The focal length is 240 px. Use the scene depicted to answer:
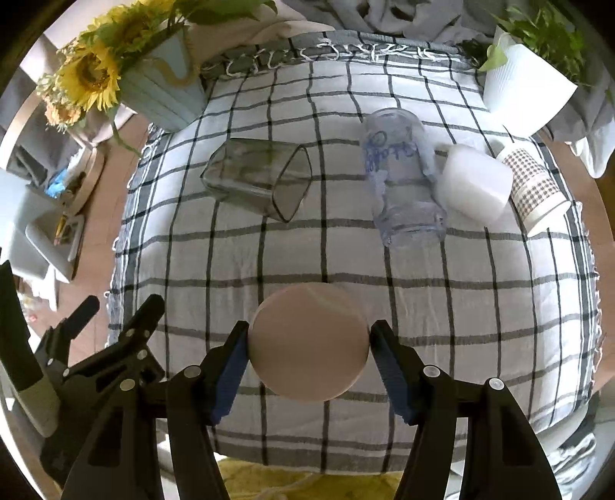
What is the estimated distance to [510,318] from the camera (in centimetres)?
17.2

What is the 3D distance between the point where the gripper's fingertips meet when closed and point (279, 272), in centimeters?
10.0

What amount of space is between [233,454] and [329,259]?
0.763 feet

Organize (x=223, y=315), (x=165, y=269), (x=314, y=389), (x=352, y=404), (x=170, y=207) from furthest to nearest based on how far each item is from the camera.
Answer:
(x=170, y=207), (x=165, y=269), (x=223, y=315), (x=352, y=404), (x=314, y=389)

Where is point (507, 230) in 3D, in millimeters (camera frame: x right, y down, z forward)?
(217, -36, 192)

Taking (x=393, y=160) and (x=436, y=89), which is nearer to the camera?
(x=393, y=160)

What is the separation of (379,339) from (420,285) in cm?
12.2

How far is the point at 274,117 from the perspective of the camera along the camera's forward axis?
272 millimetres

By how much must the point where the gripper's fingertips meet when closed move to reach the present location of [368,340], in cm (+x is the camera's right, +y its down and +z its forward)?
(2.5, -0.3, -3.1)

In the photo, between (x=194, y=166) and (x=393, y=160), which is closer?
(x=393, y=160)

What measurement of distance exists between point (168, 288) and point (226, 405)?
213mm

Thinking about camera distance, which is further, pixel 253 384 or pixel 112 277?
pixel 112 277

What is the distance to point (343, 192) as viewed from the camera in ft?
0.751

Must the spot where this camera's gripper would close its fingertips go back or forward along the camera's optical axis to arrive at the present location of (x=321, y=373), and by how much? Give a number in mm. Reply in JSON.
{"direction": "back", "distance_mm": 32}

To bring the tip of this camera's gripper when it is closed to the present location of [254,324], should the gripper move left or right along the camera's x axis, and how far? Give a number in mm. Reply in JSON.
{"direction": "left", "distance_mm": 26}

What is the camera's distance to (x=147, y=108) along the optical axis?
0.227m

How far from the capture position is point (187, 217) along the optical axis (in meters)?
0.252

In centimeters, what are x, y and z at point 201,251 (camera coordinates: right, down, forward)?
(-11.9, -1.3, 23.8)

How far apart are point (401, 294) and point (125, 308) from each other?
0.331 meters

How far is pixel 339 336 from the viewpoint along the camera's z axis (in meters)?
0.098

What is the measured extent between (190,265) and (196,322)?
0.063 m

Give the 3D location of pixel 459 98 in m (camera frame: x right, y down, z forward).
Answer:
(0.231, -0.256, 0.243)

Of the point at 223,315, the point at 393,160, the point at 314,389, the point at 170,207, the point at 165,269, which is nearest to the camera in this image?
the point at 314,389

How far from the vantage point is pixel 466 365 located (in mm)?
171

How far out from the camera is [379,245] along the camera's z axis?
211 mm

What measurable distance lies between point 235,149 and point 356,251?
0.498 ft

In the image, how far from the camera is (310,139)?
0.253 metres
